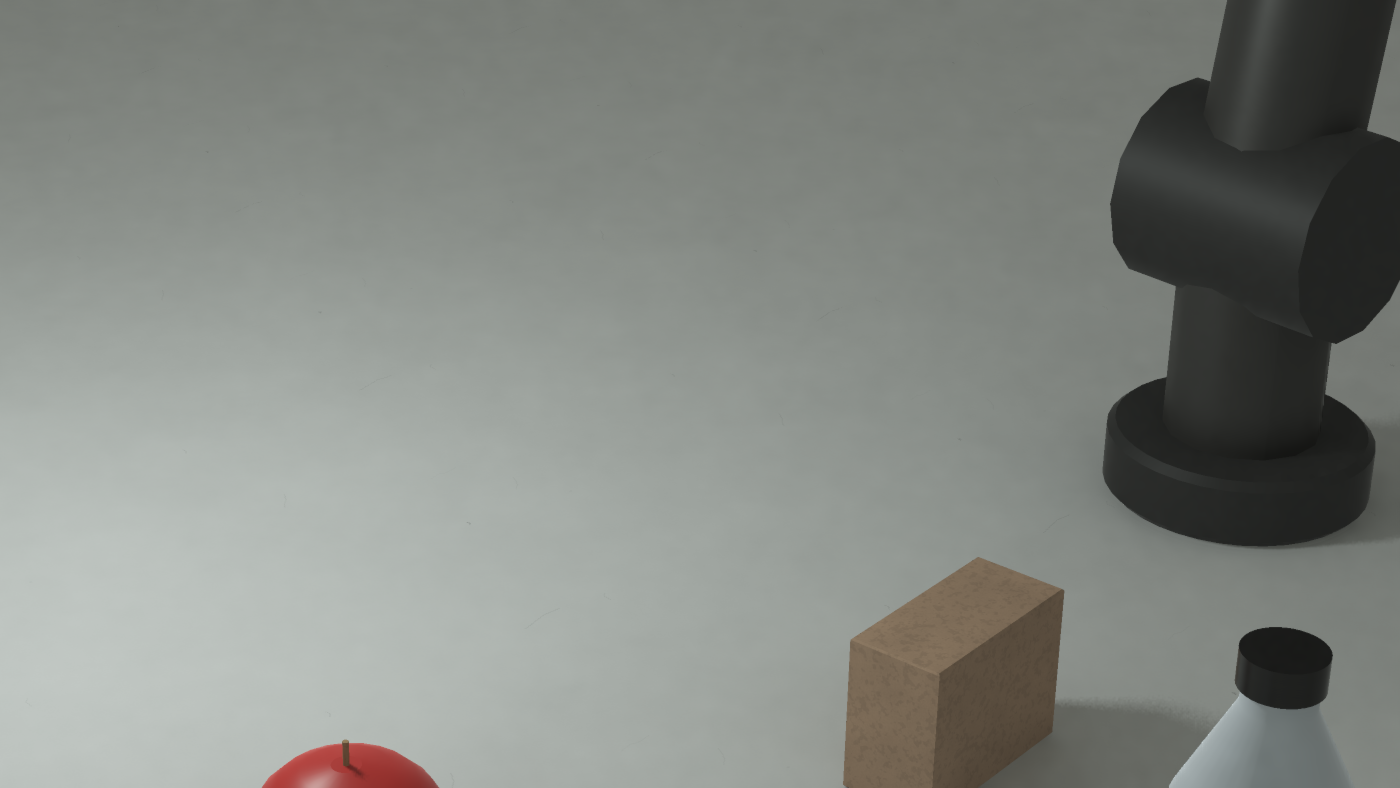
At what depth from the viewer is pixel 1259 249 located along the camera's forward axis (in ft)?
4.416

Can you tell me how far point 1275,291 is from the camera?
135.0cm

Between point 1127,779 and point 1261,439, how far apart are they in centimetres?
25.5

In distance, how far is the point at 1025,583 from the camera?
1.224 metres

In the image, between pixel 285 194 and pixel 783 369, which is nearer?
pixel 783 369

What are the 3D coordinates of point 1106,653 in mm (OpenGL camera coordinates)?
(185, -118, -1314)

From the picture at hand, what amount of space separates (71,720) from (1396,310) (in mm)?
819

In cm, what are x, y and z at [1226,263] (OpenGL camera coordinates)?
(24.9, 6.2, -136.5)

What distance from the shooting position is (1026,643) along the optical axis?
120.7cm

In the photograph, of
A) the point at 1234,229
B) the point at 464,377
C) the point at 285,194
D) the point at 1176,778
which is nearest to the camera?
the point at 1176,778

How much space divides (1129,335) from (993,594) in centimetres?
44.9

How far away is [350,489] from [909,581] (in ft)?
0.940

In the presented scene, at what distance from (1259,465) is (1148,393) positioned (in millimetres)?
90

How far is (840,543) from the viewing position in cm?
140.3

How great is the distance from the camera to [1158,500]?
141.5 cm

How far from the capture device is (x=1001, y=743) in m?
1.216

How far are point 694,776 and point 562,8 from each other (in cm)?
103.3

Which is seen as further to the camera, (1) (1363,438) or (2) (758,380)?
(2) (758,380)

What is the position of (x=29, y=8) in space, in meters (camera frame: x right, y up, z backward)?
(-0.491, 0.282, -2.116)

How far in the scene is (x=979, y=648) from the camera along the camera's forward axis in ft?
3.857

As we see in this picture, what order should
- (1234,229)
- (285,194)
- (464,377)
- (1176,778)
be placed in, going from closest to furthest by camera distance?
(1176,778) < (1234,229) < (464,377) < (285,194)

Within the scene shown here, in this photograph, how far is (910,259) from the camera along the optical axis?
1.724m

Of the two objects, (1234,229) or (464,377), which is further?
(464,377)
